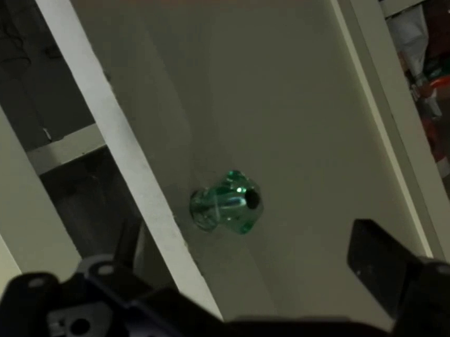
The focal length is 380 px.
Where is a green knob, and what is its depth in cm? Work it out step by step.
Pixel: (228, 203)
Opposite edges: (196, 225), (259, 190)
Size in the image = sqrt((259 - 196)**2 + (225 - 190)**2) = 72 px
True size ~ 3.4 cm
Distance = focal length * true size / size in the image = 380 * 3.4 / 72 = 17.9 cm
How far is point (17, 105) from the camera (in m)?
0.576
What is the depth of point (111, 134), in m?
0.177
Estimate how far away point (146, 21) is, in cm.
19.1
